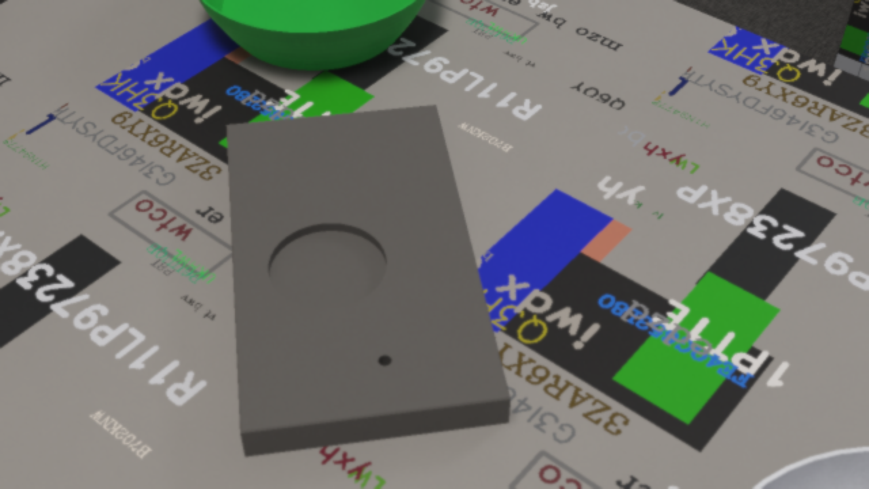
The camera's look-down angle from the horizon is 45°.
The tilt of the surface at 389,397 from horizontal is 0°.
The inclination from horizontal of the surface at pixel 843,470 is 81°.
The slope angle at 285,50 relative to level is 62°.
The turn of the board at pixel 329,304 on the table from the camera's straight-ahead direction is 9°.
